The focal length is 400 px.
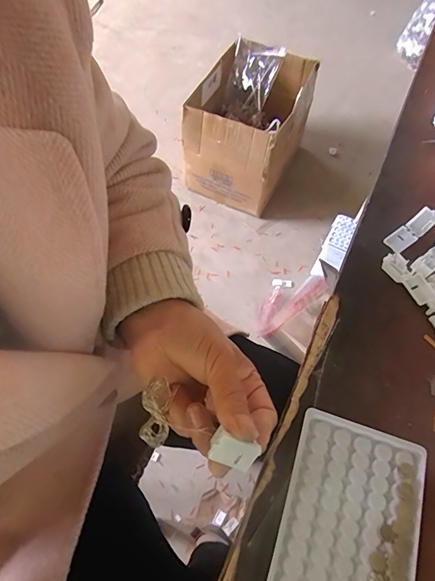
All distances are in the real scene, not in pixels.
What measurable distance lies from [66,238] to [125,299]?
6.8cm

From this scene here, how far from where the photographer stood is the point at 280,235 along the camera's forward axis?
1.278 metres

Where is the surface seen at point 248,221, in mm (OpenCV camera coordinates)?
(98, -218, 1294)

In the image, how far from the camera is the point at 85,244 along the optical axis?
0.262 meters

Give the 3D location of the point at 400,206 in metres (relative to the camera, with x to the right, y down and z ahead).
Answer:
(0.194, -0.089, 0.430)

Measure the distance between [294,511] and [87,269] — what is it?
0.728 feet

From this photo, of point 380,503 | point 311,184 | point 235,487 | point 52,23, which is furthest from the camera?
point 311,184

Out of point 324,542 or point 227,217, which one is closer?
point 324,542

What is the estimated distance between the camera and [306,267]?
119.9 cm

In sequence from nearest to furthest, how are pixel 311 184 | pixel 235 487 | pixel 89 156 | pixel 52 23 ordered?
pixel 52 23
pixel 89 156
pixel 235 487
pixel 311 184

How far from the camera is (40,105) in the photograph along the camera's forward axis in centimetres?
23.2

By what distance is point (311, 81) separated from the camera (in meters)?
1.220

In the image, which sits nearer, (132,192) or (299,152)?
(132,192)

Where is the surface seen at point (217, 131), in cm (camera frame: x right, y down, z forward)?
(0.1, -43.2, 110.3)

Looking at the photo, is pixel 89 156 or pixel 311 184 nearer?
pixel 89 156

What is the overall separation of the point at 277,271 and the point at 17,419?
3.400ft

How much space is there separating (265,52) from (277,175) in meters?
0.347

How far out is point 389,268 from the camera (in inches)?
14.96

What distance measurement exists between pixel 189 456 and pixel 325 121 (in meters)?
1.313

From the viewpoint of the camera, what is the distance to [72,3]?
0.233 meters

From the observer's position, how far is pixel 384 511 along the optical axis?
29.1 centimetres

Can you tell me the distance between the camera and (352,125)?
1.536 m

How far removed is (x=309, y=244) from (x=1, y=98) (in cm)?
110.0
